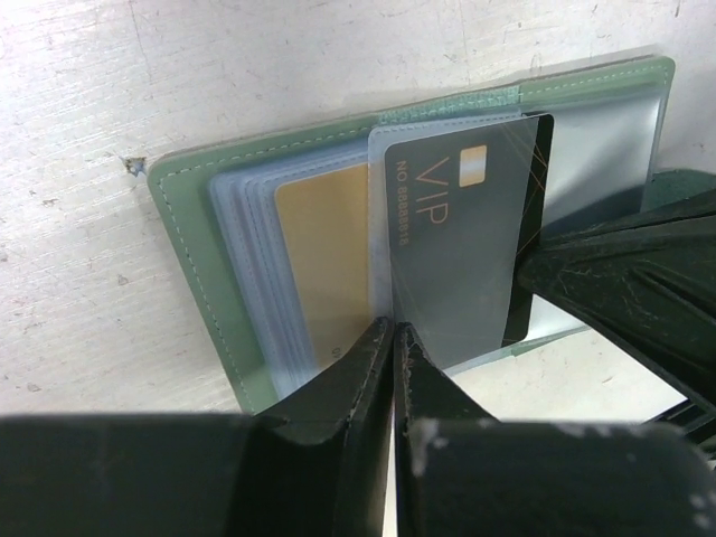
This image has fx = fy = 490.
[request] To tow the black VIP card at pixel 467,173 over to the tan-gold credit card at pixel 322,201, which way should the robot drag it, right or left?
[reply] Left
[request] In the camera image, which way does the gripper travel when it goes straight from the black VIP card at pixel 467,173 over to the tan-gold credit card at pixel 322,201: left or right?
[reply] Left
